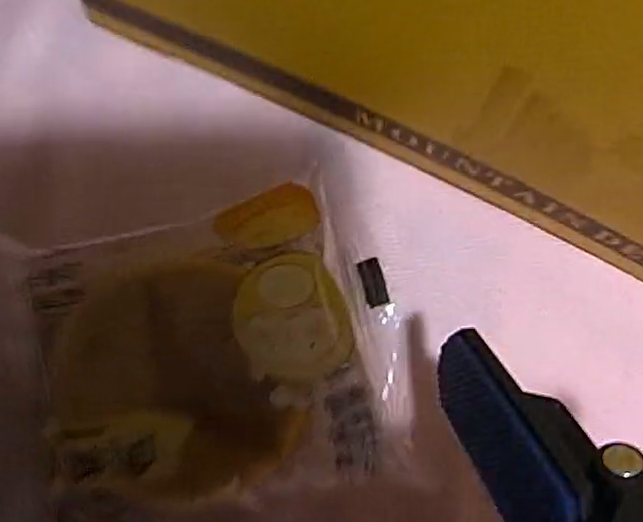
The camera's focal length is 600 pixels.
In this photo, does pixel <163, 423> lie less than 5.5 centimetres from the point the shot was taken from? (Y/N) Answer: N
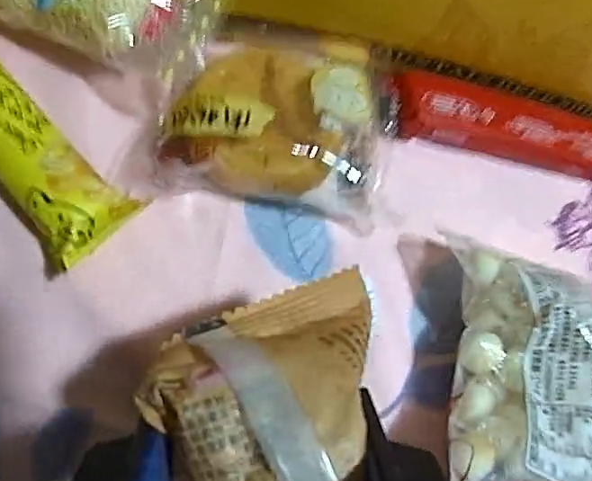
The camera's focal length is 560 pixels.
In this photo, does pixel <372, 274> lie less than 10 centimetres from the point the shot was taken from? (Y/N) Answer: N
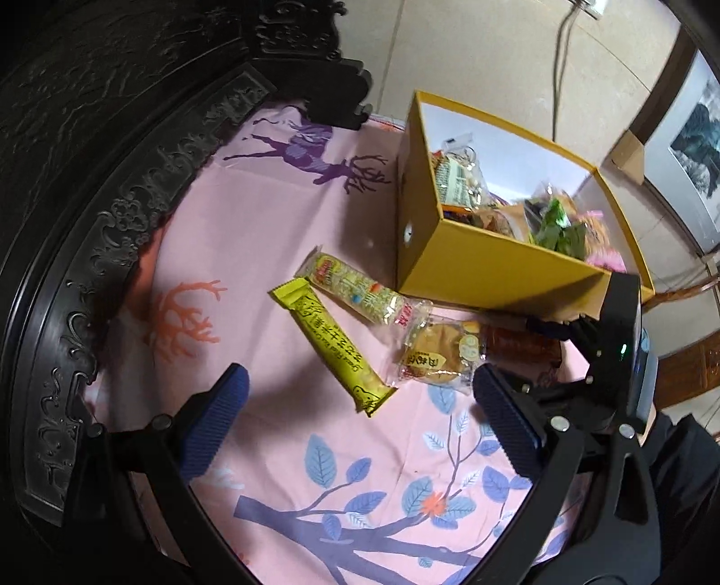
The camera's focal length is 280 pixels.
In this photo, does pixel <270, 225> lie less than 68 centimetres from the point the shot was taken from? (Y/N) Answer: Y
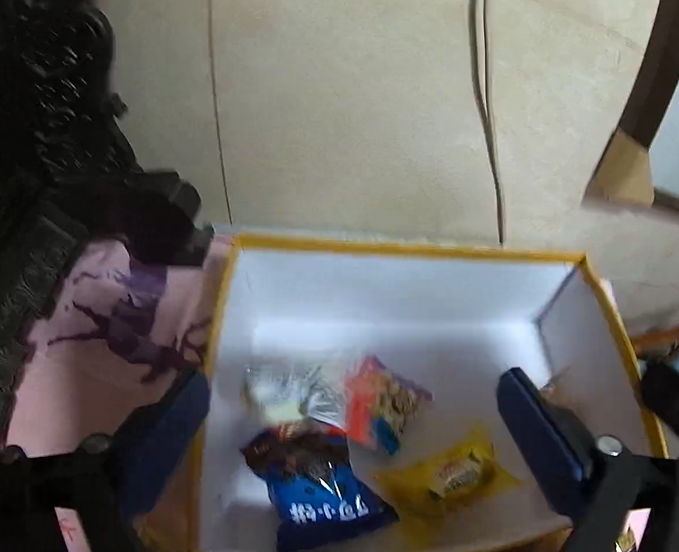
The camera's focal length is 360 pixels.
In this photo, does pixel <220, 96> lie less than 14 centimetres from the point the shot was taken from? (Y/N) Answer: N
